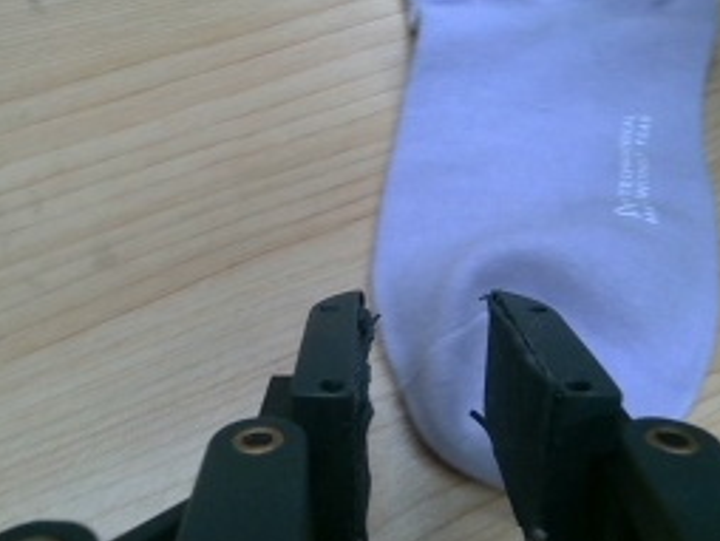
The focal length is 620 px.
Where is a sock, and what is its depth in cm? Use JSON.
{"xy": [548, 194], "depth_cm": 15.0}
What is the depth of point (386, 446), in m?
0.13
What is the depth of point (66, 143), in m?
0.16
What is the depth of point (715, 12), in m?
0.19
